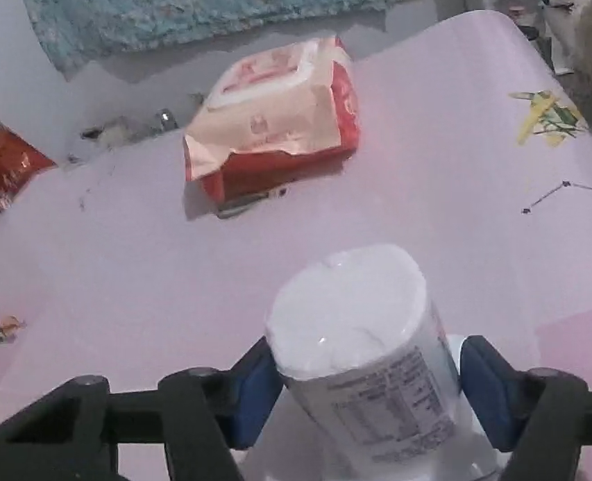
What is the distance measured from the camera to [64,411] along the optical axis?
8.2cm

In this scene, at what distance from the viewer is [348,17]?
4.443ft

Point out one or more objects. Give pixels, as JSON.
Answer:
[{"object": "wrapped paper roll", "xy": [363, 351]}, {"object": "wipes pack", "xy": [280, 116]}]

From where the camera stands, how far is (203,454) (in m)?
0.07

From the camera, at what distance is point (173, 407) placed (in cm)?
8.7

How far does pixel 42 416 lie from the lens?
3.11 inches

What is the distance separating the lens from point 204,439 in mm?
76

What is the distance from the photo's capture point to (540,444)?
0.07 m

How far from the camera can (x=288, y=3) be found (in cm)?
133.8

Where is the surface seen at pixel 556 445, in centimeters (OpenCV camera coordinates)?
(3.8, 3.1, 6.6)
